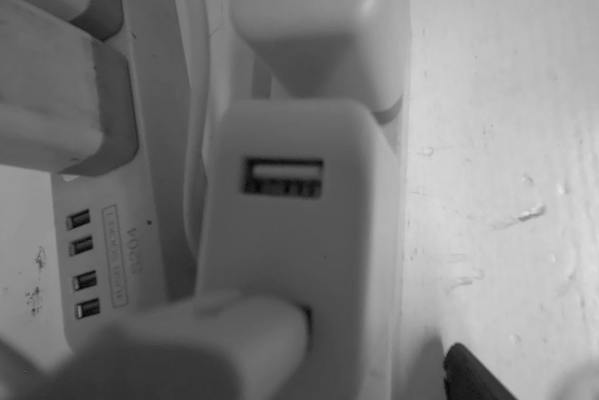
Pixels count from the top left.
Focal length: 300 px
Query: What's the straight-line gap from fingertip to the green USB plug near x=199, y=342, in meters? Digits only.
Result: 0.074
